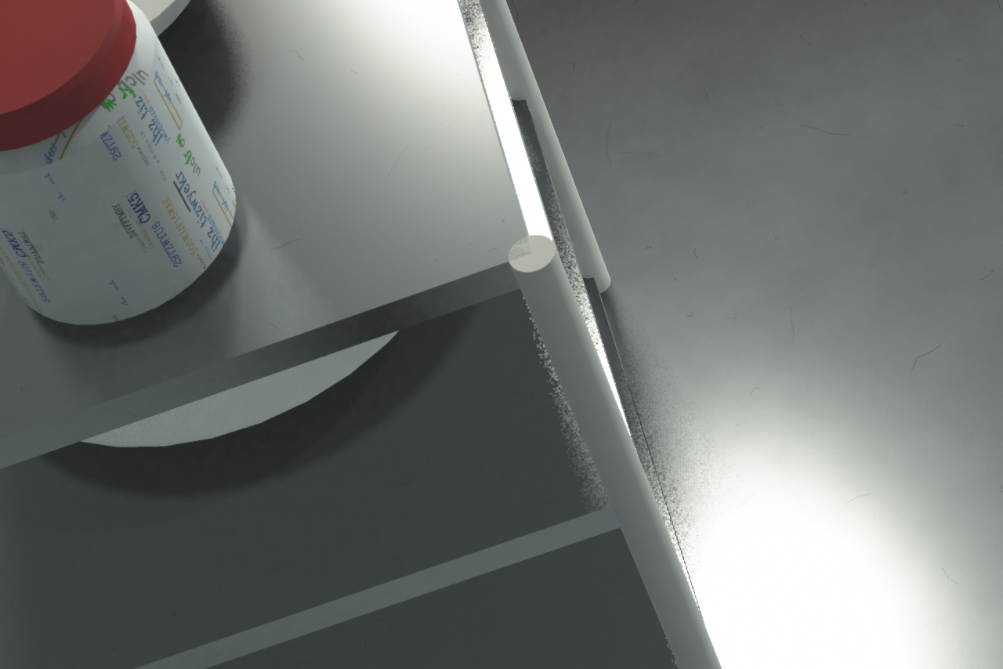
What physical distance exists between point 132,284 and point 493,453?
176 millimetres

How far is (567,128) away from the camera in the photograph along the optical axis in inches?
57.20

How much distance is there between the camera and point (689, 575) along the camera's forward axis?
124.1cm

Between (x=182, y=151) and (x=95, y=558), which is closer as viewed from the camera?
(x=182, y=151)

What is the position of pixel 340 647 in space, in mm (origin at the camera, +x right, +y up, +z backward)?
(-67, -130, -1087)

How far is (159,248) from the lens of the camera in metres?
0.830

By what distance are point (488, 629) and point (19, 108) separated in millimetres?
375

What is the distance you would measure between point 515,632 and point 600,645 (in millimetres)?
38

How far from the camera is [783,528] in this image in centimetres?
124.7

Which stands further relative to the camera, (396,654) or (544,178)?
(544,178)

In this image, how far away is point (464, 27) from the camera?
0.896 meters

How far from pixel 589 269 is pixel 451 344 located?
14.66 inches

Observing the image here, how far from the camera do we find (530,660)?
3.468 ft

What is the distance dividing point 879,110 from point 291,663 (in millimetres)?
495

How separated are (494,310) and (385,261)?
16.3cm

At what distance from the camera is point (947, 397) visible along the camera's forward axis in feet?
4.161

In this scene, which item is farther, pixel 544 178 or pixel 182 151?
pixel 544 178

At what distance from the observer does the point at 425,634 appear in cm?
107.9

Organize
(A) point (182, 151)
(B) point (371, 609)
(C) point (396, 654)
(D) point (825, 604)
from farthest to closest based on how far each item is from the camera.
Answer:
(D) point (825, 604) > (C) point (396, 654) > (B) point (371, 609) > (A) point (182, 151)

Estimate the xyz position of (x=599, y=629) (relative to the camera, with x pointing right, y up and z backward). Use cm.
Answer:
(4.0, -11.9, -105.7)

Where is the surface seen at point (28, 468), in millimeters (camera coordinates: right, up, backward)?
(-183, -52, -1011)

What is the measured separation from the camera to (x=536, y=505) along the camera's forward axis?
93.2cm

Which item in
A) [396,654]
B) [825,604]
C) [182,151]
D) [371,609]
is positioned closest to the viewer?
[182,151]
